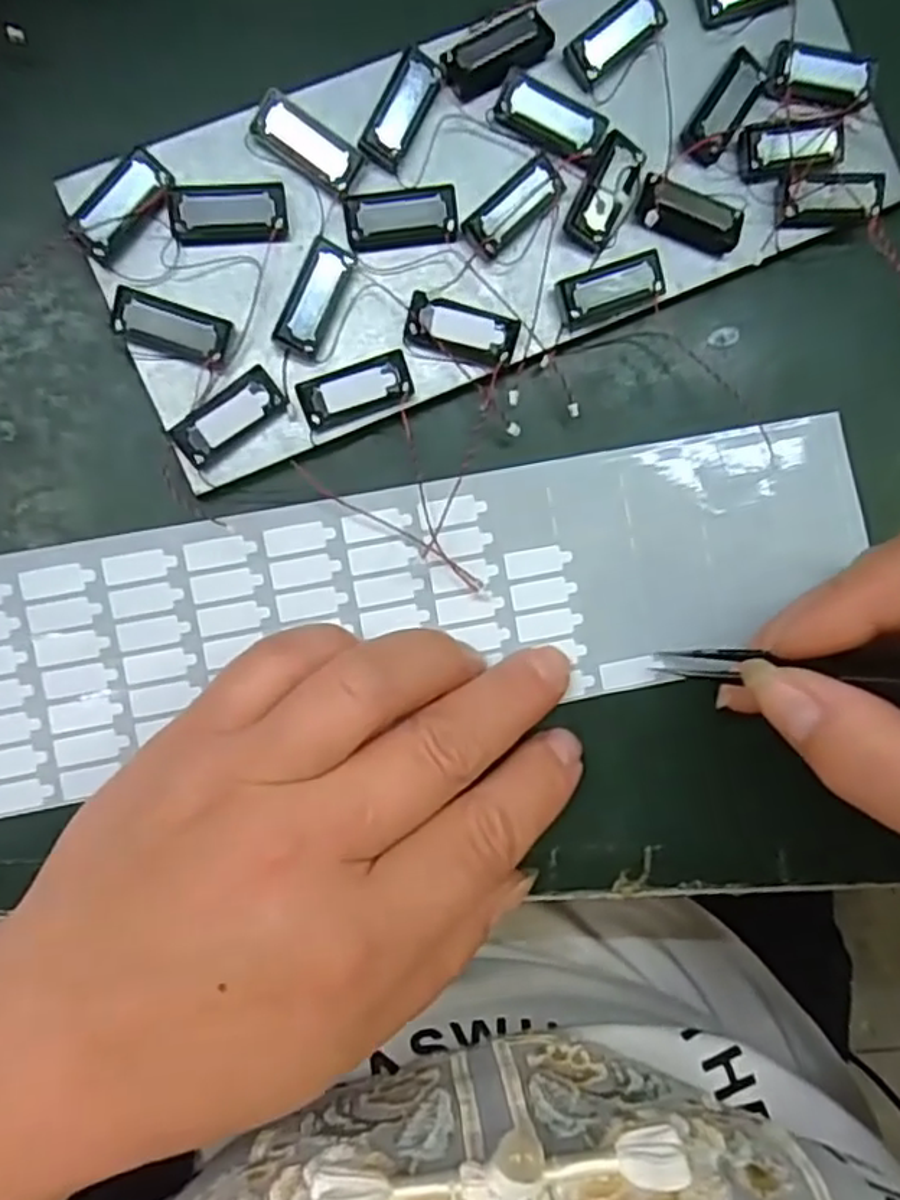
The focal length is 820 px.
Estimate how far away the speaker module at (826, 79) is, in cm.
20.4
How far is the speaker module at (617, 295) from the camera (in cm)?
20.2
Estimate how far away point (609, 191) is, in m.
0.199
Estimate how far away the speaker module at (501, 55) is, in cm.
19.6
